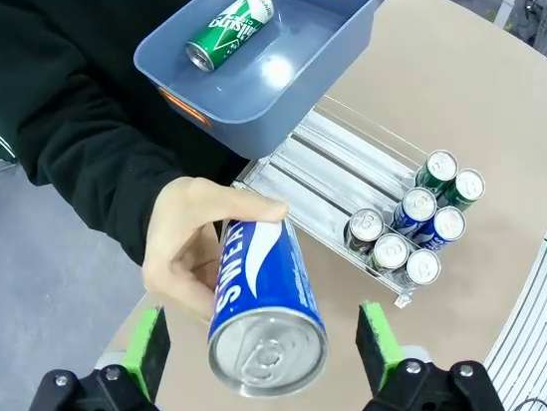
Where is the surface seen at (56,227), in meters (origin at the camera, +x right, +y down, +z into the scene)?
(-1.193, 0.128, 1.717)

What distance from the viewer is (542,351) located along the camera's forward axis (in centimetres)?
62.4

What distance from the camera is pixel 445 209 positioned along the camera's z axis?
49.0 centimetres

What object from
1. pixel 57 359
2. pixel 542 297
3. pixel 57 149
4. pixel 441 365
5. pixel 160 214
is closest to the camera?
pixel 160 214

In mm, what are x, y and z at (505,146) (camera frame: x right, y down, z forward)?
(501, -125, 651)

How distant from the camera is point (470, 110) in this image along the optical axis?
684mm

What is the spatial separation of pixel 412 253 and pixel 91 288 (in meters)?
1.599

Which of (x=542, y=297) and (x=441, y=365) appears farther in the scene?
(x=542, y=297)

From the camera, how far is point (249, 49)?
465 mm

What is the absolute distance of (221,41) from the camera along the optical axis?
42.3cm

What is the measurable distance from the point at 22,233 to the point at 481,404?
7.414 ft

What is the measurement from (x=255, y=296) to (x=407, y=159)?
60.3cm

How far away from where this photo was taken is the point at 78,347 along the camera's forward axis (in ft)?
4.912

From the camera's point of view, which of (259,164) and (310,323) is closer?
(310,323)

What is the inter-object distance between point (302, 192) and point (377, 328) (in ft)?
1.807

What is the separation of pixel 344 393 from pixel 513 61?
2.803 ft

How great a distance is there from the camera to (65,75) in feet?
1.286

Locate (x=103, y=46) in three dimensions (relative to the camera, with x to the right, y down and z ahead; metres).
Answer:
(-0.241, -0.226, 0.434)

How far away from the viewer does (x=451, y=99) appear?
697 millimetres

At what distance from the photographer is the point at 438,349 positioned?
1.828 ft

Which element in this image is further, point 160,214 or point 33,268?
point 33,268

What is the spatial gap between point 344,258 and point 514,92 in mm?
577

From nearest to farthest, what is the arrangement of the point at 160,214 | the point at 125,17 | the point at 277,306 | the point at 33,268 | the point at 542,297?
the point at 277,306
the point at 160,214
the point at 125,17
the point at 542,297
the point at 33,268
